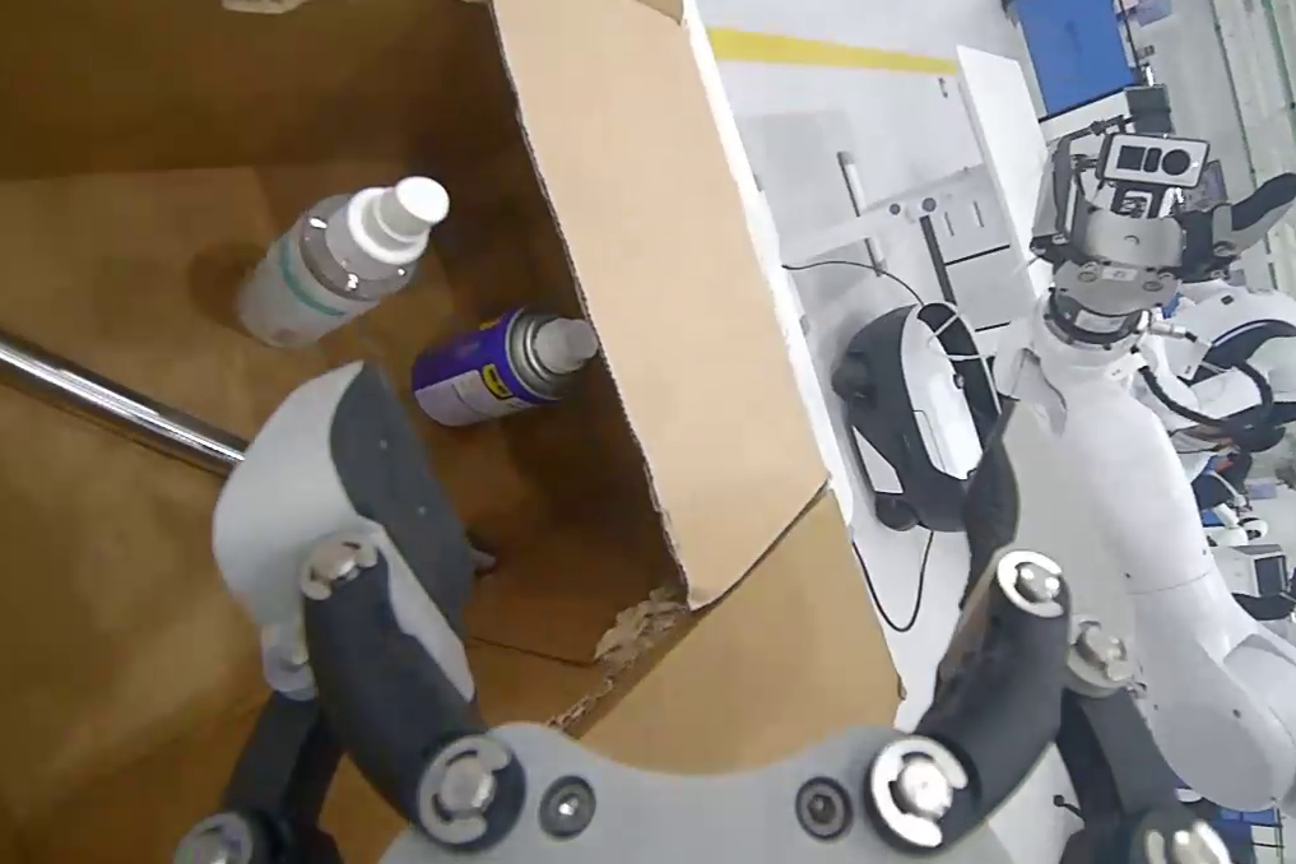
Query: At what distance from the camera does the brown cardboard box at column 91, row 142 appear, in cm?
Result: 19.7 cm.
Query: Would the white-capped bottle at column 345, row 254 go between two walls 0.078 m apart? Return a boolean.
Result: True
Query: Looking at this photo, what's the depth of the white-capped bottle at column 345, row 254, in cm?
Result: 20.5 cm.
